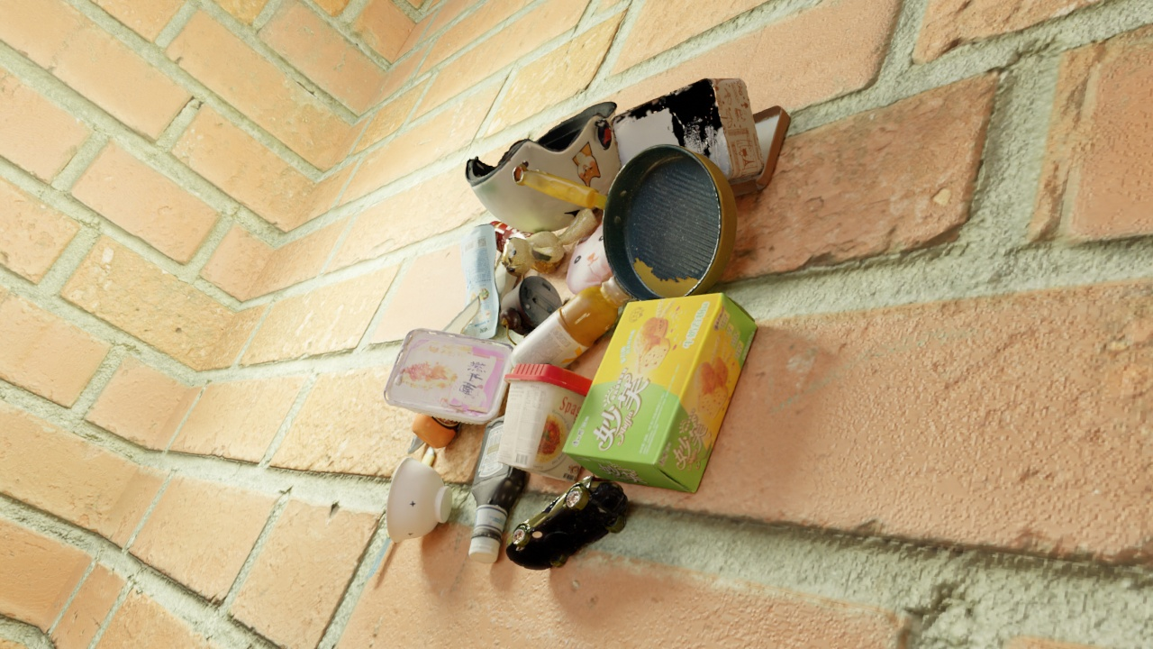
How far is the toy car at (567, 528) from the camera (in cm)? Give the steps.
Endpoints: (508, 558), (623, 490)
Physical size ~ 14.7 cm
Size in pixels = sqrt((623 - 508)**2 + (558 - 490)**2) = 134 px
Focal length ~ 830 px
Distance = focal length * physical size / size in pixels = 830 * 14.7 / 134 = 91.1 cm
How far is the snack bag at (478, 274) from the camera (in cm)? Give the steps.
Endpoints: (479, 225), (482, 339)
Physical size ~ 19.0 cm
Size in pixels = sqrt((482 - 479)**2 + (339 - 225)**2) = 114 px
Distance = focal length * physical size / size in pixels = 830 * 19.0 / 114 = 138.3 cm
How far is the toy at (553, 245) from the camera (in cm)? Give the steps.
Endpoints: (501, 262), (599, 223)
Physical size ~ 15.8 cm
Size in pixels = sqrt((599 - 501)**2 + (262 - 223)**2) = 105 px
Distance = focal length * physical size / size in pixels = 830 * 15.8 / 105 = 124.9 cm
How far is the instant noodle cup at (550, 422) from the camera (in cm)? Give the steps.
Endpoints: (551, 364), (537, 474)
Physical size ~ 13.6 cm
Size in pixels = sqrt((551 - 537)**2 + (474 - 364)**2) = 111 px
Distance = focal length * physical size / size in pixels = 830 * 13.6 / 111 = 101.7 cm
